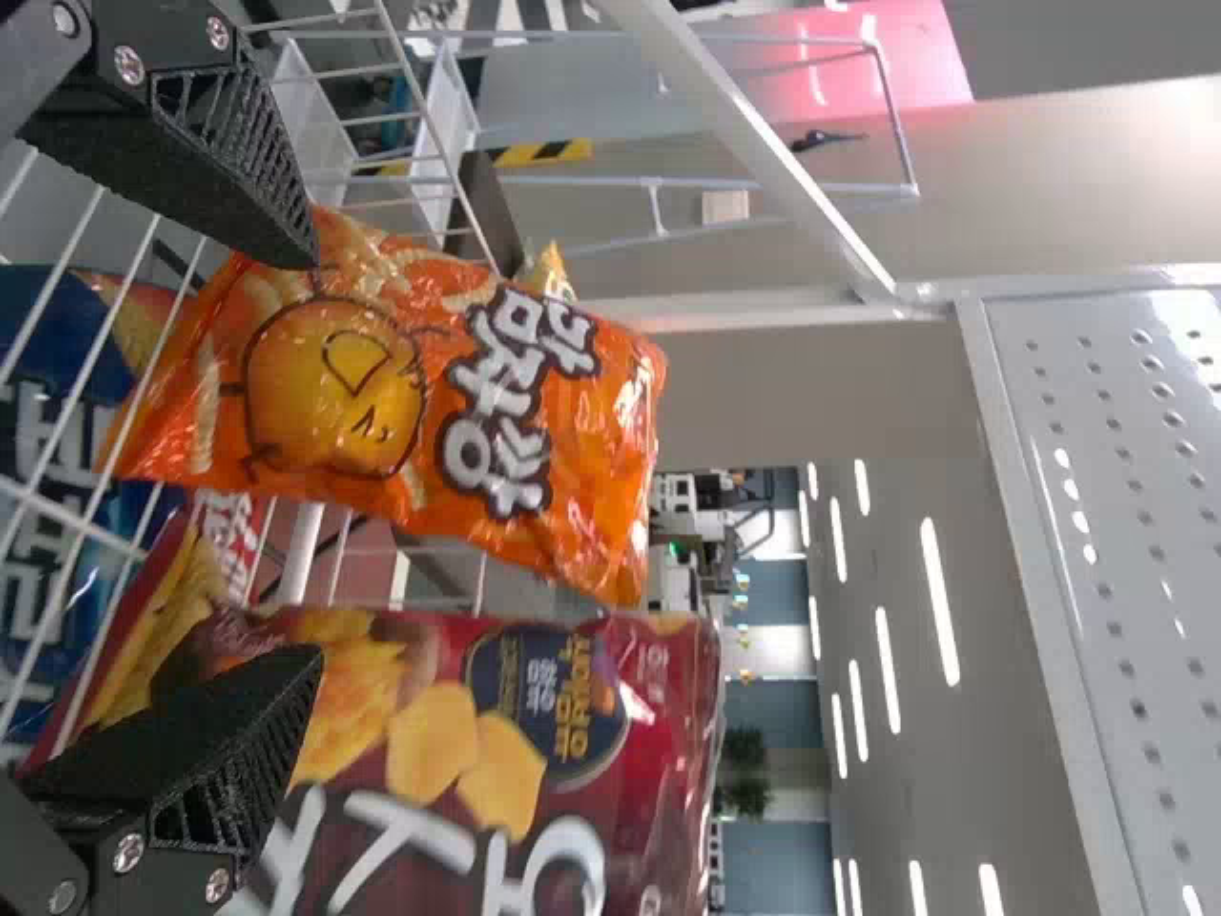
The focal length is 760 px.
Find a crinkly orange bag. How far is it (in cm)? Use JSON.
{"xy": [392, 382], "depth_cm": 31.4}
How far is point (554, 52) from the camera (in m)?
2.37
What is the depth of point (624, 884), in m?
0.28
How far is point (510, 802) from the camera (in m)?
0.27
